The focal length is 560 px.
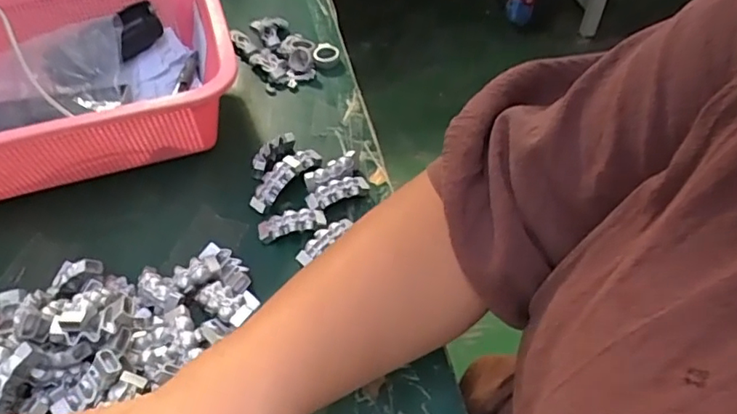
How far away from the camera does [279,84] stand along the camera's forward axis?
20.37 inches

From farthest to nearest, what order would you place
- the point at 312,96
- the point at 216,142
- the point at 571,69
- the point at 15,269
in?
the point at 312,96
the point at 216,142
the point at 15,269
the point at 571,69

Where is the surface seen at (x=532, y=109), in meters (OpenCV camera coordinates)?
(0.091, -0.055, 0.316)

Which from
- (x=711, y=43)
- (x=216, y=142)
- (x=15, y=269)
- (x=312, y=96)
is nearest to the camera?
(x=711, y=43)

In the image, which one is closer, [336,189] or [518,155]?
[518,155]

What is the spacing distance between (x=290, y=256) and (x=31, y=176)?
211 millimetres

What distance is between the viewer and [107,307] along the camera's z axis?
0.324 meters

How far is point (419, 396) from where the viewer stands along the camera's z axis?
329 mm

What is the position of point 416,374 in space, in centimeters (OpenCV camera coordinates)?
(2.8, 10.0, 33.5)

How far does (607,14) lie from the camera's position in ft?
6.255

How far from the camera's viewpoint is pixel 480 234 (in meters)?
0.288

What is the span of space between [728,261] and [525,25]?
5.982ft

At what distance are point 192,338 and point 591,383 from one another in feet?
0.711

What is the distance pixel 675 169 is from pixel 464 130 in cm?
11.1

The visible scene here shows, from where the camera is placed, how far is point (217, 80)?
0.408 metres

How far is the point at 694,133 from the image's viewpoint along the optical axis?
0.210 m

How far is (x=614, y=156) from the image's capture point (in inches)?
9.66

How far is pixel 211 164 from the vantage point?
0.462m

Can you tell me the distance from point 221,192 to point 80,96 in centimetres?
14.2

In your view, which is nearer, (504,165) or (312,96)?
(504,165)

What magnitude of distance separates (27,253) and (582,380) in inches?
15.03

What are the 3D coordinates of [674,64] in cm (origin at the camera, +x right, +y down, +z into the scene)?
(12.2, -5.8, 23.1)

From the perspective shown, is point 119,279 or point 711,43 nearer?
point 711,43
